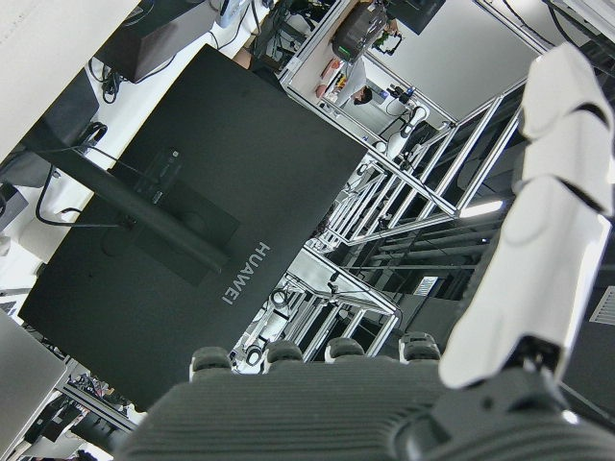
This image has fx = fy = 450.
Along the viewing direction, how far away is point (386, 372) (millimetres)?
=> 98 mm.
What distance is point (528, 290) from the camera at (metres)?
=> 0.076 m.
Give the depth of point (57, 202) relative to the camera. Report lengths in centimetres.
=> 81.9 cm.
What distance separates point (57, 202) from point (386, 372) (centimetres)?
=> 87.1 cm.
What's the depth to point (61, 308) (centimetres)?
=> 69.6 cm.
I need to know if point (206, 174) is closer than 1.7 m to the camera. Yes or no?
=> Yes.
